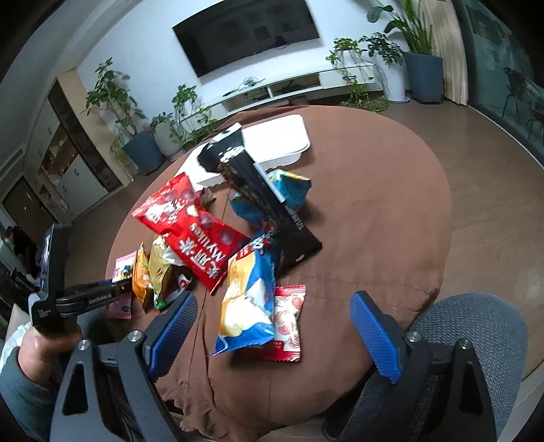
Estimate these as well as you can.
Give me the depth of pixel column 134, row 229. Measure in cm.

39.5

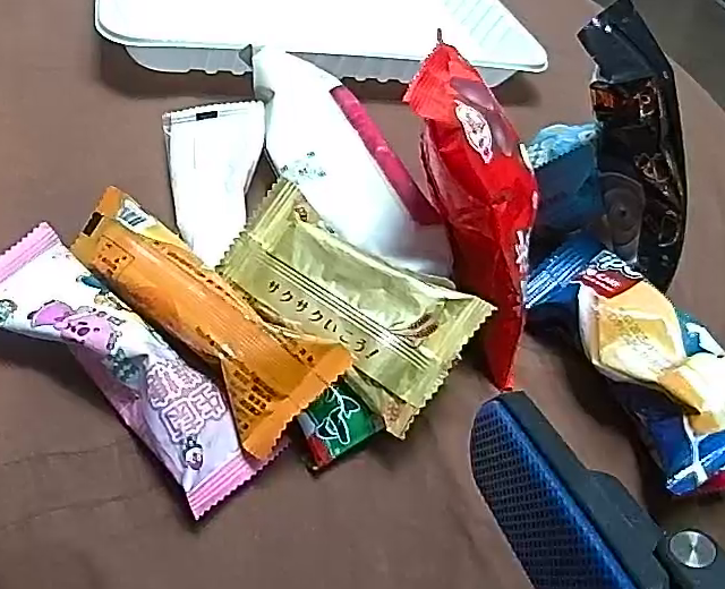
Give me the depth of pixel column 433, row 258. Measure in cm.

26.9

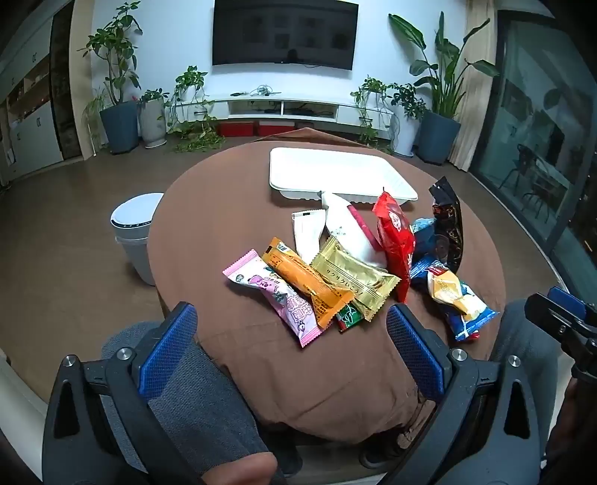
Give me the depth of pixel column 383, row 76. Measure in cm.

178.8

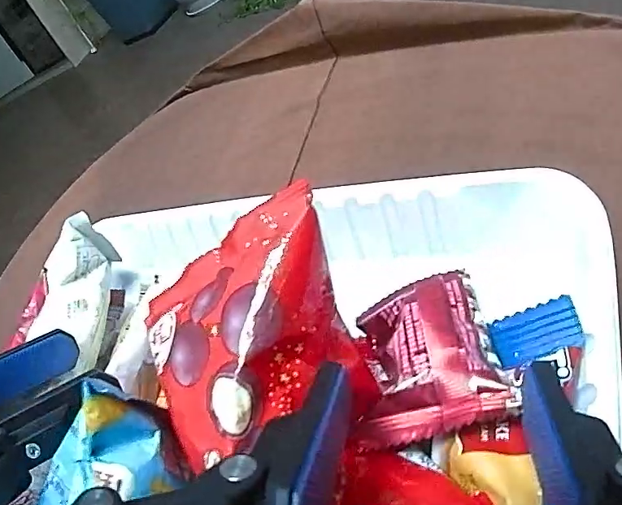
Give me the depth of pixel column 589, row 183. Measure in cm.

17.6

